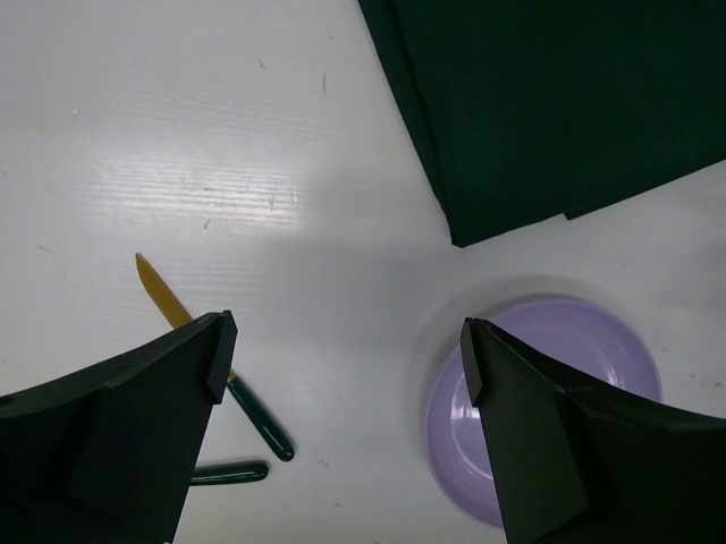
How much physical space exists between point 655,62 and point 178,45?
347 millimetres

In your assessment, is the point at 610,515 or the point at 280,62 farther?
the point at 280,62

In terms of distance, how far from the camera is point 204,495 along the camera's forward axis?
1.177 feet

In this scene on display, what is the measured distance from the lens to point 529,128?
1.082 ft

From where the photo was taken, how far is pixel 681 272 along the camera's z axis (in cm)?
37.1

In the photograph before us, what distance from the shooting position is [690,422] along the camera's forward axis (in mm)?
65

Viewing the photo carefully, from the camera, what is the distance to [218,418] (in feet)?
1.148

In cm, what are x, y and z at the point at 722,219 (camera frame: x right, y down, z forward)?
(29.9, -4.7, 36.7)

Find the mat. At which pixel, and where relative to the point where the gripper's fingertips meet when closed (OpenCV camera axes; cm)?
(568, 101), offset (15.9, -14.7, 17.9)

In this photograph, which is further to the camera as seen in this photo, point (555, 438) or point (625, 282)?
point (625, 282)

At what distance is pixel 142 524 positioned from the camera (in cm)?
9.7

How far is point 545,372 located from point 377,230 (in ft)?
0.826

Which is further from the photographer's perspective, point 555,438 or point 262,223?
point 262,223

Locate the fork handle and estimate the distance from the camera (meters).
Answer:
[230, 472], 0.350 meters

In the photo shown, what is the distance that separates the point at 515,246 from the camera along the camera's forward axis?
1.157 ft

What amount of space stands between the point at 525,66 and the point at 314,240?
20.0 cm

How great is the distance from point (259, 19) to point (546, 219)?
25.5 cm

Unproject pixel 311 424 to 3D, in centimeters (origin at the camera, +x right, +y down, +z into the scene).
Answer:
(-4.2, 12.0, 35.8)

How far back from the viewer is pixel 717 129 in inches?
13.33
